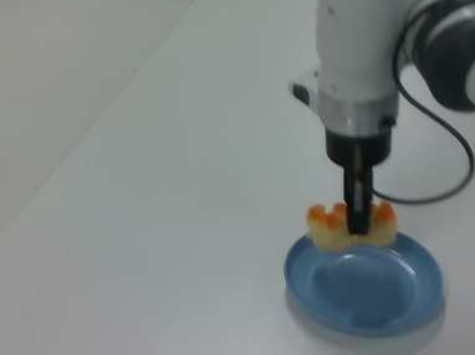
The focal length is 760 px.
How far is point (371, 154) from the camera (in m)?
0.846
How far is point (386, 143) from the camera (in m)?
0.847
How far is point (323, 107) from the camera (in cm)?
82.7
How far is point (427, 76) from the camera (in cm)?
73.0
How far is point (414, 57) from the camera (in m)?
0.760
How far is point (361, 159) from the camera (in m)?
0.849
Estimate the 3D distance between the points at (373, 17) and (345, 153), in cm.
17.7
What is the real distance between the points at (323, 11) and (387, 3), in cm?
6.2
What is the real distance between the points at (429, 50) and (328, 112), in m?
0.137
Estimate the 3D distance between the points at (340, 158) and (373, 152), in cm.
3.8
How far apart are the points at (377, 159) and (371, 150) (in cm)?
1.8
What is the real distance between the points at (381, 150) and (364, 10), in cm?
18.7
